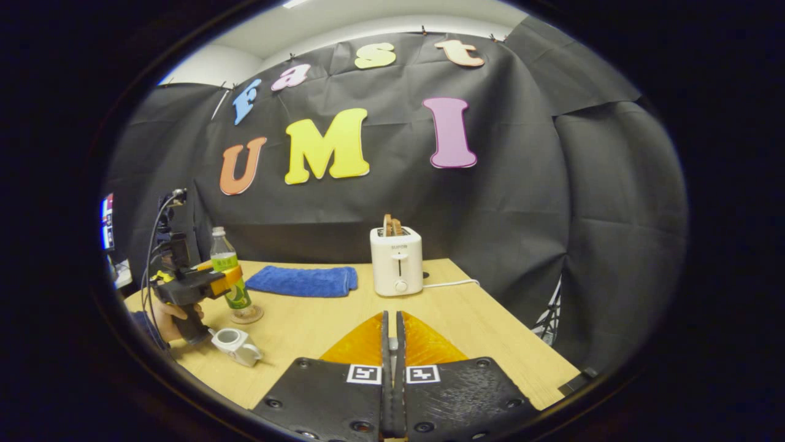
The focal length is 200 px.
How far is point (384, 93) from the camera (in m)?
0.578
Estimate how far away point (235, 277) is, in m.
0.314
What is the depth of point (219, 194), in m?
0.763
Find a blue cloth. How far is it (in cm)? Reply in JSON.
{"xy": [311, 283], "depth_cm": 56.9}
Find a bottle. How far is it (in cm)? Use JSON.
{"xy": [246, 312], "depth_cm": 34.8}
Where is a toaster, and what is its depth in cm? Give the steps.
Location: (396, 250)
Endpoints: (372, 262), (421, 260)
Span in the image = √((421 - 372)² + (262 - 260)²) = 49 px
Real span ≈ 11.7 cm
Distance from the camera = focal length × real span / span in the image = 200 × 11.7 / 49 = 47.8 cm
